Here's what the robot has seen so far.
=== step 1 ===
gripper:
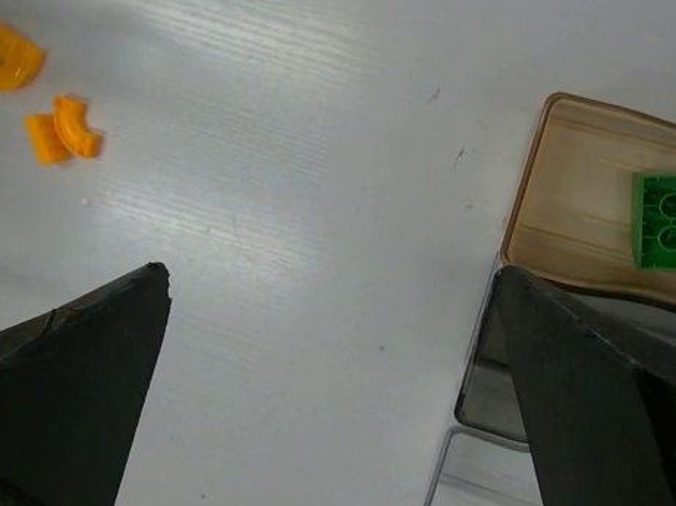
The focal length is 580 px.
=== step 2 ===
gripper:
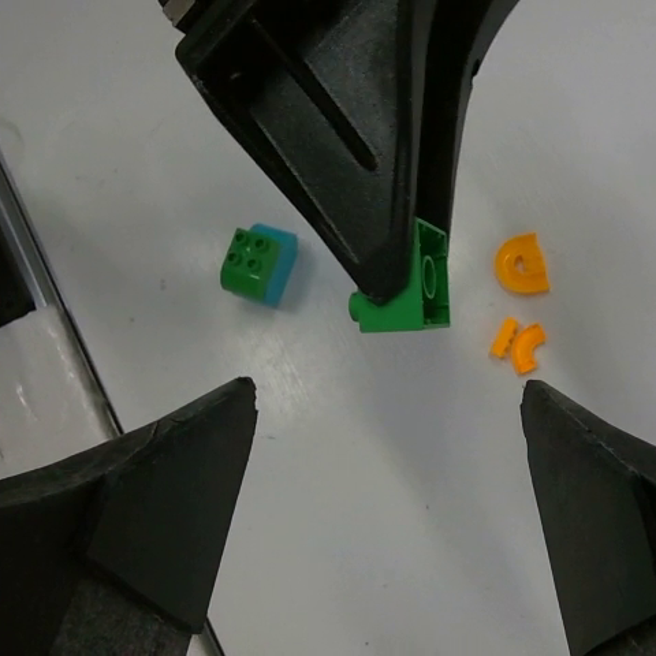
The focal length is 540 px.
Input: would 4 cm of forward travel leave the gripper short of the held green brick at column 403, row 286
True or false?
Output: false
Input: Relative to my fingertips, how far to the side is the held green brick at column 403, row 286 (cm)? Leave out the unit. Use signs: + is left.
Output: -0.5
